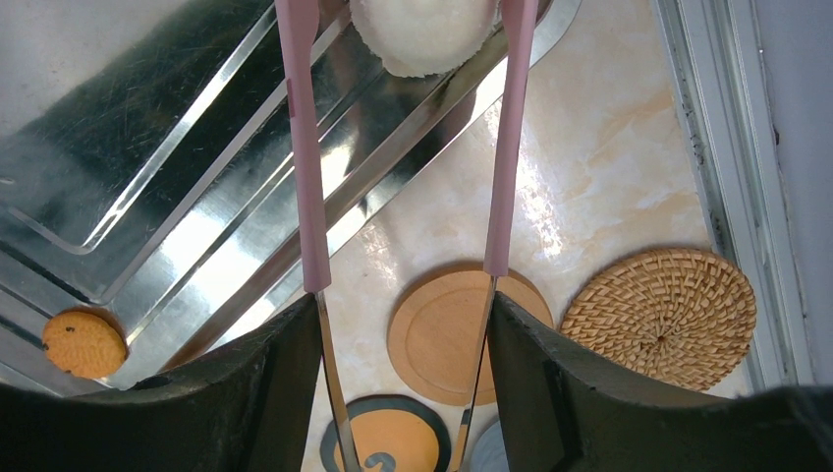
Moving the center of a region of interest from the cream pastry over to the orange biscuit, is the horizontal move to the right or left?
Left

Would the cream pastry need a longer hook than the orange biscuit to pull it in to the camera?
No

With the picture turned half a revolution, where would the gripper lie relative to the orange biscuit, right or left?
Left

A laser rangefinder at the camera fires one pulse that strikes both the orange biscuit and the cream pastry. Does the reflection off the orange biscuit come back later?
Yes

